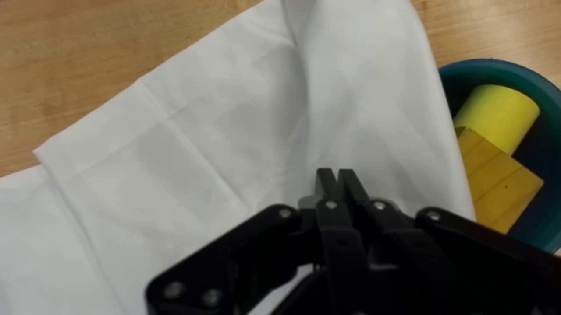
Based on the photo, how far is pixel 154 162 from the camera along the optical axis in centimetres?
22.5

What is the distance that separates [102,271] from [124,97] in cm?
12.3

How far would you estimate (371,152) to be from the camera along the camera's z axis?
0.162 m

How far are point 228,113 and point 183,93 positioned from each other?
3.4 cm

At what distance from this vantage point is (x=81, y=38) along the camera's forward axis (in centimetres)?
23.0

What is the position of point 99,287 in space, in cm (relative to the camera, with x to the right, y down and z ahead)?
(-12.6, 9.0, 22.4)

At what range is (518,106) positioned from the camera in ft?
0.589

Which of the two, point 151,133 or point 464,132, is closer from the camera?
point 464,132

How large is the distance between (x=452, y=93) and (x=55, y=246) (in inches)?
11.48

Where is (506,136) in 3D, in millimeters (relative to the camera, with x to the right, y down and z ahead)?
(123, -12, 176)

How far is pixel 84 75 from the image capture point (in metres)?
0.229

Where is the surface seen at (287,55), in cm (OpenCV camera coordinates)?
(0.5, -7.1, 22.2)

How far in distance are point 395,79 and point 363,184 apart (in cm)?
5.6

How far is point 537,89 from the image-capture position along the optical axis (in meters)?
0.182

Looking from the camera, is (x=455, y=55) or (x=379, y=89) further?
(x=455, y=55)

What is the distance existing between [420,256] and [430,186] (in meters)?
0.070

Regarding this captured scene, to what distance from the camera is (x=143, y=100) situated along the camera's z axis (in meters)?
0.224

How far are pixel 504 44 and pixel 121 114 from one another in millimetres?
284

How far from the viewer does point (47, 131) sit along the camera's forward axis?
0.227 metres

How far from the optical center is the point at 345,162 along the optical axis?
167 millimetres
